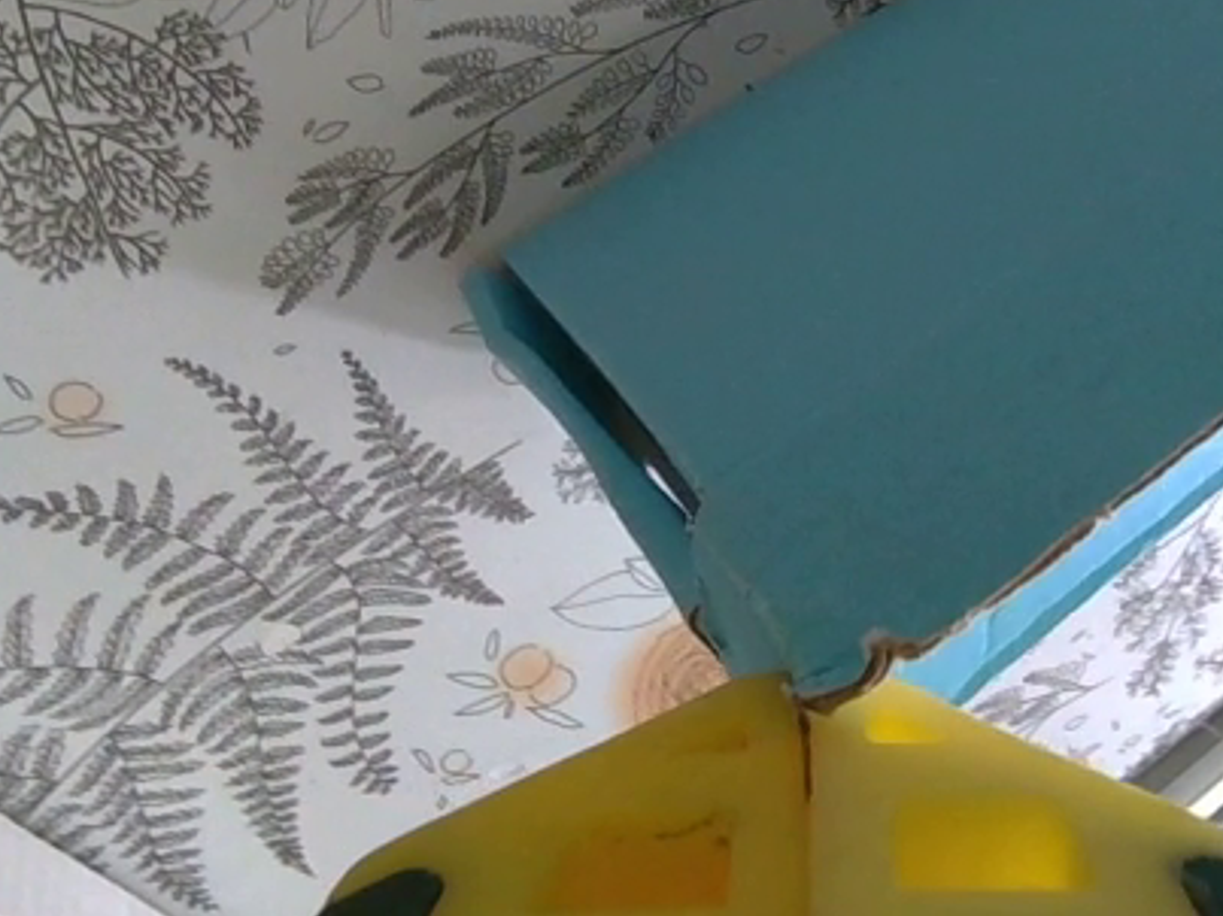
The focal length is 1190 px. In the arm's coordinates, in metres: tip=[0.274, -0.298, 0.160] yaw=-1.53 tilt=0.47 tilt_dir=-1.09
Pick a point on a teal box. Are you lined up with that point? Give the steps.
Teal box: at (918, 335)
Going straight down, the gripper lands at: (500, 327)
Gap right in the image ~ 0.021 m
Gap up in the image ~ 0.025 m
Image right, in the arm's axes = (cos(yaw), sin(yaw)) = (cos(-1.53), sin(-1.53)) = (0.041, -0.999)
Image up, in the arm's axes = (-sin(yaw), cos(yaw)) = (0.999, 0.041)
Move = gap right * image right + gap up * image up = 0.021 * (0.041, -0.999) + 0.025 * (0.999, 0.041) = (0.026, -0.020) m
New position = tip + move = (0.274, -0.298) + (0.026, -0.020) = (0.300, -0.318) m
Distance to move = sqrt(0.026**2 + (-0.020)**2) = 0.033 m
Lined up (within 0.02 m)? 0.033 >= 0.02, so no
